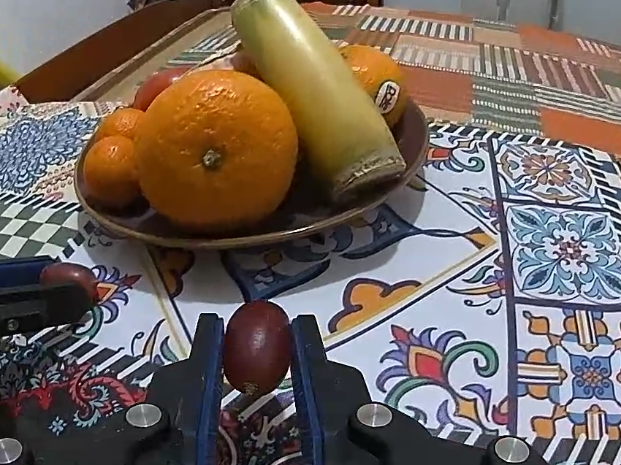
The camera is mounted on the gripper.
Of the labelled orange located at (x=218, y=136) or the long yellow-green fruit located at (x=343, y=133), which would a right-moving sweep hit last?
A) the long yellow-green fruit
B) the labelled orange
A
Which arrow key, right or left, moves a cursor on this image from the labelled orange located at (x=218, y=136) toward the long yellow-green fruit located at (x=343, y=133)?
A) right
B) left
A
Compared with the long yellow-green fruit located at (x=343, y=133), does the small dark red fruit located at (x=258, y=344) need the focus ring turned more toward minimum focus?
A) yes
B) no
A
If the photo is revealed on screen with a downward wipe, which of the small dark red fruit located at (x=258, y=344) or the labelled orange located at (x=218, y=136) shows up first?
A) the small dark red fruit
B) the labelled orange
B
